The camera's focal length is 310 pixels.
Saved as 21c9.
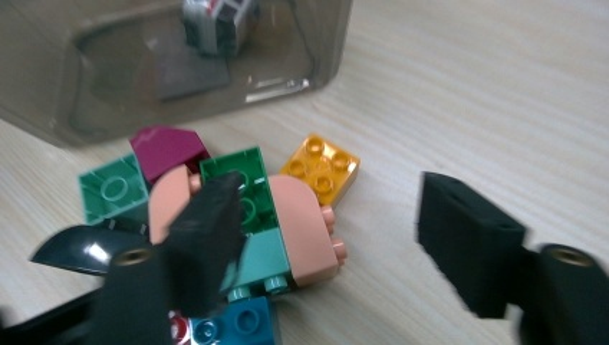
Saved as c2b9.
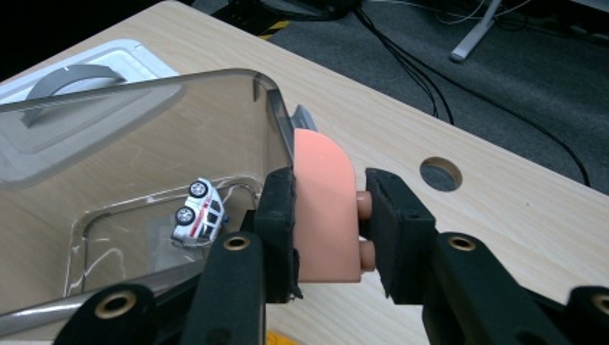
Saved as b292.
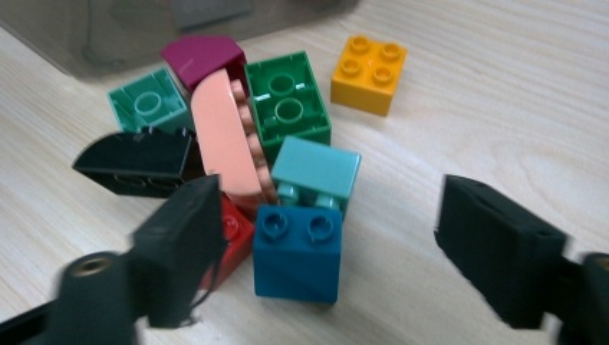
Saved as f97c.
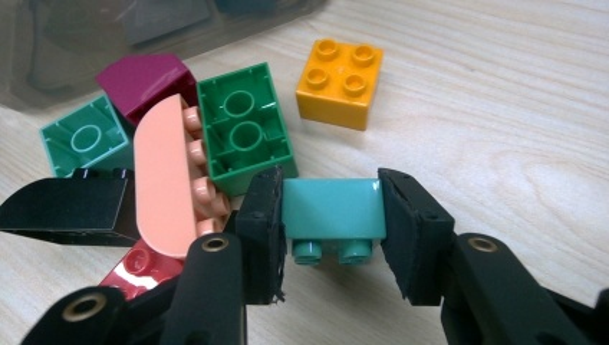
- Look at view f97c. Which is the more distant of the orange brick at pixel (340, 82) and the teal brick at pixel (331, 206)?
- the orange brick
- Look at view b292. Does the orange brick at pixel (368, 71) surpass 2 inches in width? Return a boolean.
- false
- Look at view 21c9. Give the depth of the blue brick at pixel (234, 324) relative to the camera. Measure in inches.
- 4.7 inches
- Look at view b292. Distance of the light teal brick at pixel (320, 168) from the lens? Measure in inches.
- 4.8 inches
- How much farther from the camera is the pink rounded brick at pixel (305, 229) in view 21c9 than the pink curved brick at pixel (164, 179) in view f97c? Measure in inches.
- 1.1 inches
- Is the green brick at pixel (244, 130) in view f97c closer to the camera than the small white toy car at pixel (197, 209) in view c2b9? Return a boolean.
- true
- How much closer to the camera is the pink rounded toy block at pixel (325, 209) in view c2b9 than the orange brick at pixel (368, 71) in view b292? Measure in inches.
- 2.4 inches
